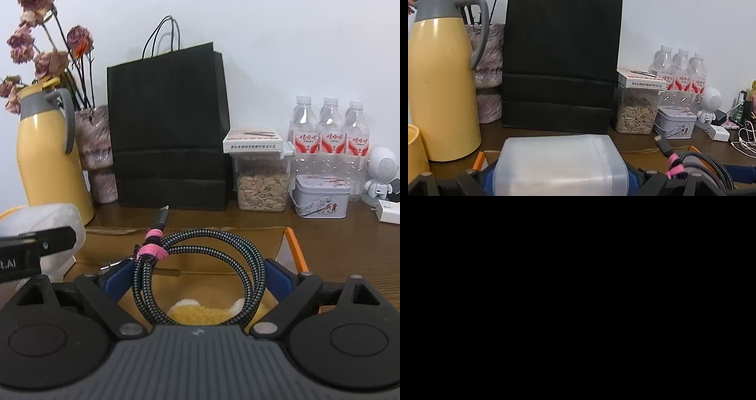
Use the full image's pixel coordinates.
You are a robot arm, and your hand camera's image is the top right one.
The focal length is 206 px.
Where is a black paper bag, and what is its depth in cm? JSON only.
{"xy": [561, 59], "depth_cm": 43.4}
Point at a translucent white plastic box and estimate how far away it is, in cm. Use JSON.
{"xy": [558, 175], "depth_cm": 10.4}
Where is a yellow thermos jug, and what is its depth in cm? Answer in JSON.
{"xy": [442, 84], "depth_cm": 29.0}
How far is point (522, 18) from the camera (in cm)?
40.6
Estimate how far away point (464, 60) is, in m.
0.31
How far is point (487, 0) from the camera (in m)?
0.46
